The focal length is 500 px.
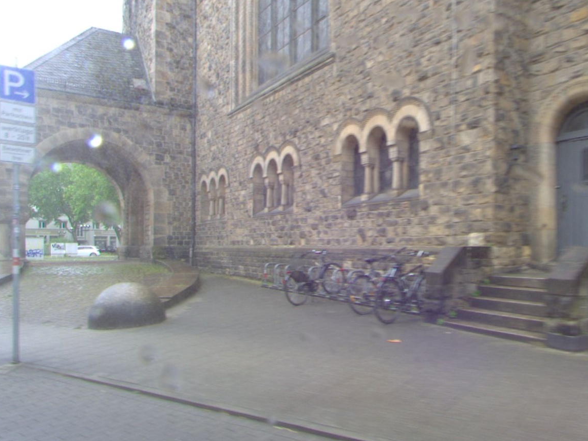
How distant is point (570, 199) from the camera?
8.44 meters

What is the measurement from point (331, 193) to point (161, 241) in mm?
11081

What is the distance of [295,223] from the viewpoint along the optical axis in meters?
14.5

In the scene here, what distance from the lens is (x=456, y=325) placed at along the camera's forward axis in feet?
24.2

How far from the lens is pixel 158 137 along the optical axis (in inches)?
861

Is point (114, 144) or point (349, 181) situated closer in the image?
point (349, 181)

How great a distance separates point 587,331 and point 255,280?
11.6 m

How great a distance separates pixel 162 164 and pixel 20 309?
11.2 m

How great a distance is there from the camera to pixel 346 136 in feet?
40.7

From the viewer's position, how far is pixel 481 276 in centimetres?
812

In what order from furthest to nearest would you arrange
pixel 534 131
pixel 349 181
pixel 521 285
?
pixel 349 181, pixel 534 131, pixel 521 285

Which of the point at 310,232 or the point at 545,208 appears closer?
the point at 545,208

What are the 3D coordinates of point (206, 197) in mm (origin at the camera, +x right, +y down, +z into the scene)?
(-3664, -916, 21960)

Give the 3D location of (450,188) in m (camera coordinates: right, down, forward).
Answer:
(2.94, -0.58, 9.27)

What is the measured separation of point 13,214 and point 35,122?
46.9 feet

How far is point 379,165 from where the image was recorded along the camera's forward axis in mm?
11807

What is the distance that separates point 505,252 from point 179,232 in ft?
52.7

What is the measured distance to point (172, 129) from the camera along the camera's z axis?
22.2 m

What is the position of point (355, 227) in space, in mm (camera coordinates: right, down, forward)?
(1478, 165, 11916)

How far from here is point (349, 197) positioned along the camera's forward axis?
1266 centimetres

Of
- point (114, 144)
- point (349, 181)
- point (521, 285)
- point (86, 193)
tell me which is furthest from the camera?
point (86, 193)

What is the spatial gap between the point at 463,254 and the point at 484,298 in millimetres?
767

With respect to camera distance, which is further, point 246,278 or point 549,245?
point 246,278
